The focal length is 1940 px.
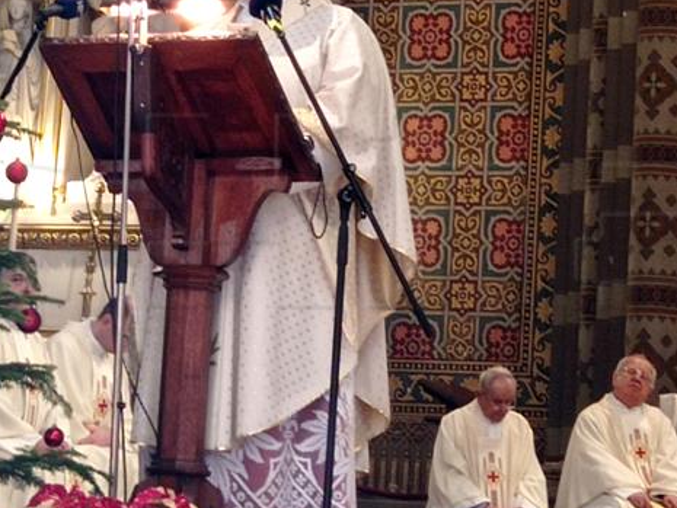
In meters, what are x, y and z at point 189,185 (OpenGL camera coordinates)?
(-0.40, 0.18, -5.23)

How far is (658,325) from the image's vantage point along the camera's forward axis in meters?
8.89

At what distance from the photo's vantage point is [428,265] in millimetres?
9871

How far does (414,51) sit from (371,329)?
4605 mm

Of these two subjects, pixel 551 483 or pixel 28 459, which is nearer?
pixel 28 459

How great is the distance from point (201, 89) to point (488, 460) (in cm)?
397

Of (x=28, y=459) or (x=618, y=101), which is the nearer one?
(x=28, y=459)

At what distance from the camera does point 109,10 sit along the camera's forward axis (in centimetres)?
516

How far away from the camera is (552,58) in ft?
32.4

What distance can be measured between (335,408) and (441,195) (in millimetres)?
4908

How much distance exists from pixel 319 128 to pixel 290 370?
0.67 m

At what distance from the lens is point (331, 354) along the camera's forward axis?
533 centimetres

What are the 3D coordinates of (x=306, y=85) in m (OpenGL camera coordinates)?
(-0.08, 0.42, -4.87)

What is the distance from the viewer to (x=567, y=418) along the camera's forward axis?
9.36 m

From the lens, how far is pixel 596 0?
9621 mm

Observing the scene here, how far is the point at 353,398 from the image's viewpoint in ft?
18.0

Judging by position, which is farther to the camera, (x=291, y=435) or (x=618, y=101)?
(x=618, y=101)

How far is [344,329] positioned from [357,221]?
0.33 meters

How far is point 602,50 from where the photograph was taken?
9.54 meters

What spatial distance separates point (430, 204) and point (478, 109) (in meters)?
0.54

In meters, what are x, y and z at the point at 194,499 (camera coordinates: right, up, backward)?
(-0.38, -0.65, -5.15)
